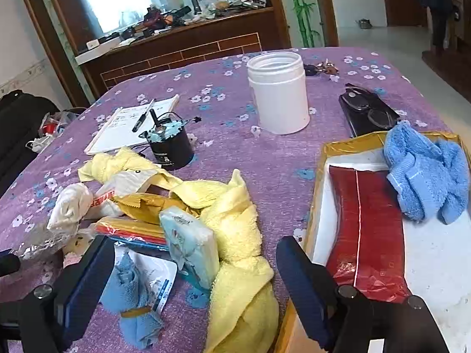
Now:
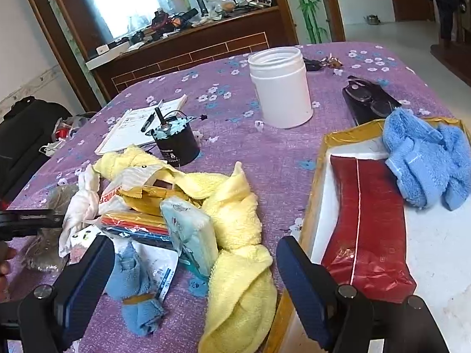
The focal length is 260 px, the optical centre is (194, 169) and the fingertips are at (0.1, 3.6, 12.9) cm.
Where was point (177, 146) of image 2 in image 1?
[172, 150]
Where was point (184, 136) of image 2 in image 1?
[179, 139]
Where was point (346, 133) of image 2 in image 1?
[345, 143]
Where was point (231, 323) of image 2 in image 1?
[234, 336]
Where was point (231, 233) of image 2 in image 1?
[233, 246]
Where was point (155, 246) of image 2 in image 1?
[152, 256]
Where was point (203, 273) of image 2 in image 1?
[204, 285]
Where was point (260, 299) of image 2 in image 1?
[262, 313]
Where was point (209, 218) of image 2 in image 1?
[212, 232]
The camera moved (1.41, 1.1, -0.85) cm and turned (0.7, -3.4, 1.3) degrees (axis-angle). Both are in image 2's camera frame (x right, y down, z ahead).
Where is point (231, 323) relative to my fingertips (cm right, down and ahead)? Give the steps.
Match in image 1: (234, 336)
Lens distortion: too large to triangulate
Depth by eye ≈ 16.5 cm
Right of the camera ≈ 2.7 cm
Down from the camera ≈ 11.3 cm
From the fingertips = (right, down, depth) − fingertips = (2.7, 11.3, 16.5) − (0.1, 3.6, 12.9) = (2.6, 7.7, 3.6) cm
Is that point where the fingertips would close? no
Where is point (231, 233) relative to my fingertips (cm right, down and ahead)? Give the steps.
Match in image 1: (233, 246)
Lens distortion: small
Corrected for the turn = (233, 246) rotated by (-0.7, 3.4, -1.3) degrees = (251, 249)
Parallax in x = 251 − 231 = 20 px
Pixels from centre = 251 − 194 = 57 px
Depth = (focal length × move right − pixels from centre × move ahead) ÷ parallax = (260 × 1.41 − 57 × (-0.85)) ÷ 20 = (366.6 − (-48.45)) ÷ 20 = 415.05 ÷ 20 = 20.8 cm
Right of the camera ≈ 3.1 cm
Down from the camera ≈ 5.3 cm
From the fingertips = (right, down, depth) − fingertips = (3.1, 5.3, 20.8) − (0.1, 3.6, 12.9) = (3.0, 1.7, 7.9) cm
Is that point where the fingertips would close? no
